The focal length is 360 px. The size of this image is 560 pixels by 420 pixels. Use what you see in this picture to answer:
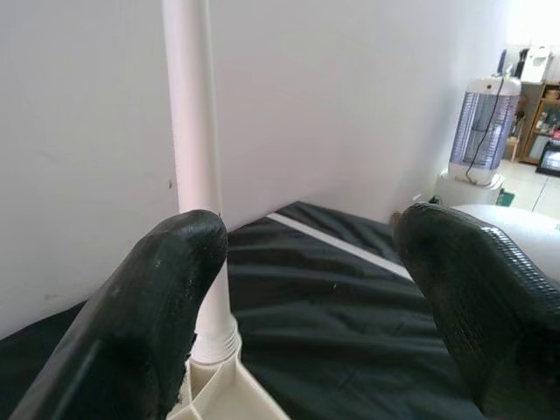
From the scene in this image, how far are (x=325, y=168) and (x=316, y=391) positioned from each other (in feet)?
1.801

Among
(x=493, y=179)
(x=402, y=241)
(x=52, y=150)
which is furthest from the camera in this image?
(x=493, y=179)

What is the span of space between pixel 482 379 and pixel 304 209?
2.410ft

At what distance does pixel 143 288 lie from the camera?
0.062 metres

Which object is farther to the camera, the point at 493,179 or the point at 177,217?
the point at 493,179

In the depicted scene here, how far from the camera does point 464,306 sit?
7.2cm

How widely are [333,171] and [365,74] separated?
237 millimetres

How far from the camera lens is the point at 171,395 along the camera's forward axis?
6.9 centimetres

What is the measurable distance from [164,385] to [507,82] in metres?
1.404

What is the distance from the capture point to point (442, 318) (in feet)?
0.264

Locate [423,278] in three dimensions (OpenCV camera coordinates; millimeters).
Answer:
(35, 17, 88)

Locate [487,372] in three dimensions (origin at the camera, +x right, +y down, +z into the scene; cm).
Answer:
(3.8, 3.1, 6.6)

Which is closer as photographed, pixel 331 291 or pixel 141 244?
pixel 141 244

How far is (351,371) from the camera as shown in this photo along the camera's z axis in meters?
0.410

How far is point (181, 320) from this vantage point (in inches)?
2.78

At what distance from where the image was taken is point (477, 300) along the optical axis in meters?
0.068

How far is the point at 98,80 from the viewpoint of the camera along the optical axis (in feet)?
1.369
